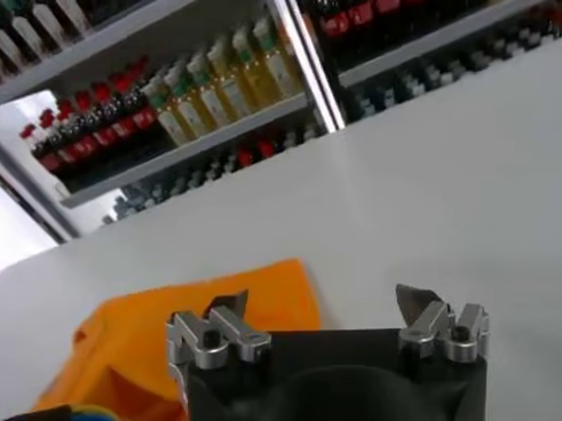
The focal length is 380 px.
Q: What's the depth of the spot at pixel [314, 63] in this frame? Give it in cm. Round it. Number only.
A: 92
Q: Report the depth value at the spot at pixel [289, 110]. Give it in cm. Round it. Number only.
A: 110
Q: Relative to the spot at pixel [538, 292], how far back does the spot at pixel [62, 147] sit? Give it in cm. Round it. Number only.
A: 97
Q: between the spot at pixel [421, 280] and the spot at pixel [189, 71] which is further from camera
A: spot at pixel [189, 71]
